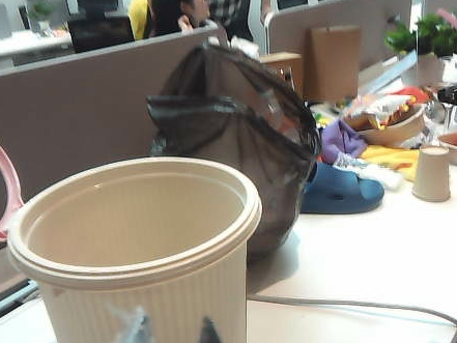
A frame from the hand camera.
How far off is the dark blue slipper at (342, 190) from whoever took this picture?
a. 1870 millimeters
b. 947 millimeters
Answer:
b
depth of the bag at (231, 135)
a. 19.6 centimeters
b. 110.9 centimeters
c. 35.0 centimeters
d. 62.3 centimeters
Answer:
d
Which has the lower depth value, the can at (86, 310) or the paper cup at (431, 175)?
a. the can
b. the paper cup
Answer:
a
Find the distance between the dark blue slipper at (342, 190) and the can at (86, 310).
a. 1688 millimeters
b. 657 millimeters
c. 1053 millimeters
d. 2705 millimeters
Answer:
b
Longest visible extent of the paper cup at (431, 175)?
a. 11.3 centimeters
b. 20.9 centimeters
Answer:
a
